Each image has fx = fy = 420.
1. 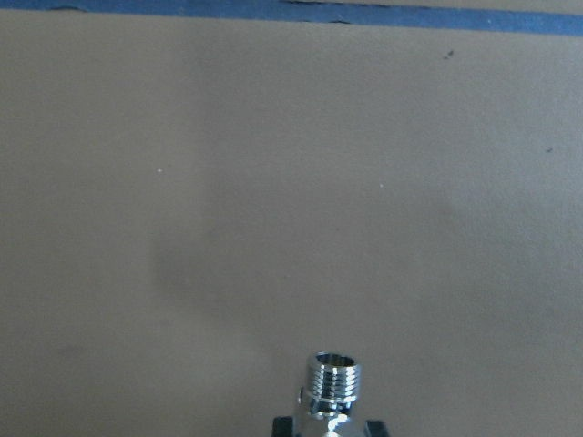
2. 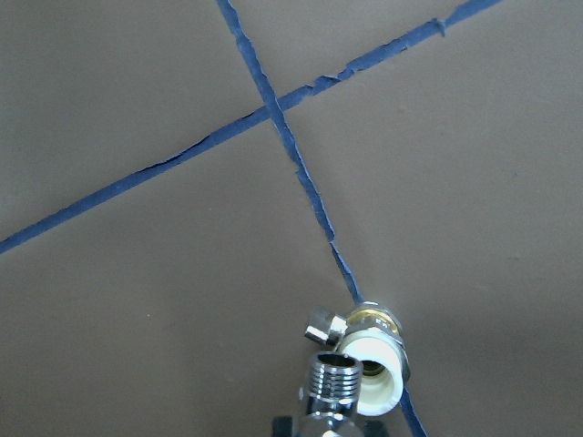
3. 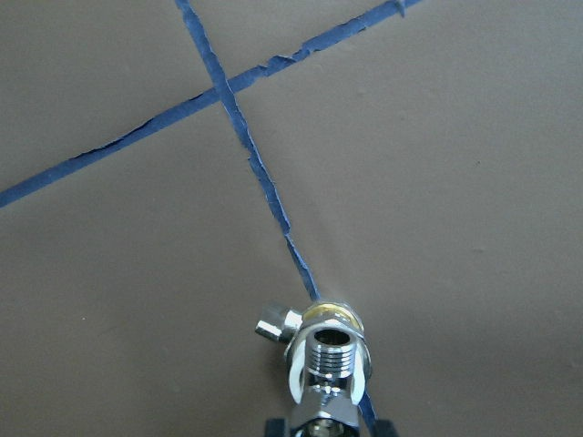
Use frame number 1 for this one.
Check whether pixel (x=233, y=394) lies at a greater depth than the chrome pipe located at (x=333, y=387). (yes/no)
yes
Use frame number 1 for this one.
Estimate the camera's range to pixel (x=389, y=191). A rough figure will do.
21cm
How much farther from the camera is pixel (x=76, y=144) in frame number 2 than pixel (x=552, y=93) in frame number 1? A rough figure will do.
13cm
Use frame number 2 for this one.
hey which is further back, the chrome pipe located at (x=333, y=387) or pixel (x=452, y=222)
pixel (x=452, y=222)
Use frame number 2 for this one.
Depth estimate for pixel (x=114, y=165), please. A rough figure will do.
33cm
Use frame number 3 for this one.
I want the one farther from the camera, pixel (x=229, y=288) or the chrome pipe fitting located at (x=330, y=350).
pixel (x=229, y=288)
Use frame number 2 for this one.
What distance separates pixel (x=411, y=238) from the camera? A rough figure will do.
30cm
